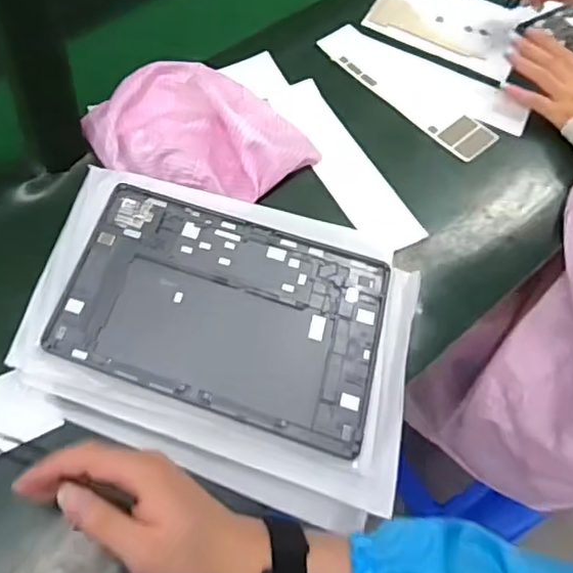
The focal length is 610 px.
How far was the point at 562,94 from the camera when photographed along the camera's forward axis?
665 mm

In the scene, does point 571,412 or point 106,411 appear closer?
point 106,411

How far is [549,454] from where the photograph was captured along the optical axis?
70.1cm

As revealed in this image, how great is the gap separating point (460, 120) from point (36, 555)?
57.4 cm

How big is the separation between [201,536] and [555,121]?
548mm

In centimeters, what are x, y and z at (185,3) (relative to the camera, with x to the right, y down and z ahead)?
(-12.2, -34.6, 69.0)

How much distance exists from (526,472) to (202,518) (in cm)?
46.0

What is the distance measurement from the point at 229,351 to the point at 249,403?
4.2cm

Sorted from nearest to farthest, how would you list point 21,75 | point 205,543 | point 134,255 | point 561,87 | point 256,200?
point 205,543
point 21,75
point 134,255
point 256,200
point 561,87

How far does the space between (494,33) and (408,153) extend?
23.9 cm

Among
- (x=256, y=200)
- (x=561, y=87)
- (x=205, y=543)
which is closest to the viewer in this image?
(x=205, y=543)

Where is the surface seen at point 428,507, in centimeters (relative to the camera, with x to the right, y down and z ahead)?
(19.9, 31.8, 104.3)

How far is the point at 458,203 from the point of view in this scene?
633 mm

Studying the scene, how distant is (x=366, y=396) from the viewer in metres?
0.512

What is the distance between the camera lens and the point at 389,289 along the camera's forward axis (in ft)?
1.833

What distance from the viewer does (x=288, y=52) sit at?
26.82 inches

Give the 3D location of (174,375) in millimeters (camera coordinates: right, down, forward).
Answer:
(-92, 66, 491)

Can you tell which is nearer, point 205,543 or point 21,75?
point 205,543

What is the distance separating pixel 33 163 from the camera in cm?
55.2

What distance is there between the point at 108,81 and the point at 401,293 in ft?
1.244

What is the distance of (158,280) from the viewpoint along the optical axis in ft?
1.699

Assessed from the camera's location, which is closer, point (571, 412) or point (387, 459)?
point (387, 459)

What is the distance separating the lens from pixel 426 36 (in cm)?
74.2
